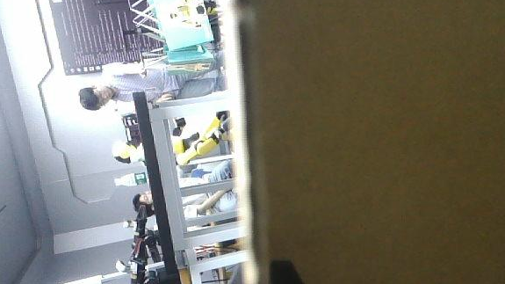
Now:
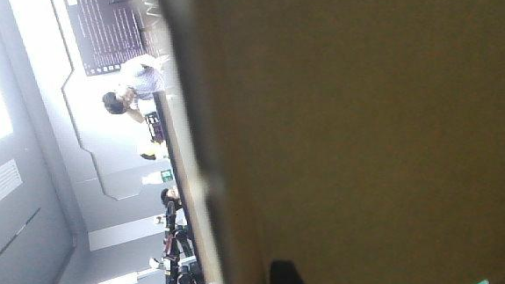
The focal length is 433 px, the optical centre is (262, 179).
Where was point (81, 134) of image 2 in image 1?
[55, 132]
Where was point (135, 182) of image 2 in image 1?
[107, 185]
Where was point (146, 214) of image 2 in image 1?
[115, 219]
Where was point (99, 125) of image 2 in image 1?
[75, 125]
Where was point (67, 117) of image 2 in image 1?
[41, 115]
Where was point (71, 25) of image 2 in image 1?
[54, 23]
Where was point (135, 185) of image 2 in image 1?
[107, 189]
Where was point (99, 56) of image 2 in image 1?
[80, 56]
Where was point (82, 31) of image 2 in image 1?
[64, 29]
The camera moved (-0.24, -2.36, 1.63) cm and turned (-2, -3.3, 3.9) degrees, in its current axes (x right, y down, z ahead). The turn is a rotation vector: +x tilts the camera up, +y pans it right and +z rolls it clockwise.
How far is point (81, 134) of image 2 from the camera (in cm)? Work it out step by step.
In image 1: (55, 132)
Lens distortion: small
Without the rotation = (55, 132) rotated by (2, 3.3, -3.9) degrees = (81, 131)
Disparity in y = 131 - 134 = -3 px, too small to triangulate
Estimated depth ≈ 533.4 cm
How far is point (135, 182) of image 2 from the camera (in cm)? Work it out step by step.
In image 1: (107, 185)
Lens distortion: small
Without the rotation = (107, 185) rotated by (2, 3.3, -3.9) degrees = (135, 179)
Disparity in y = 179 - 182 = -3 px, too small to triangulate
Estimated depth ≈ 566.8 cm
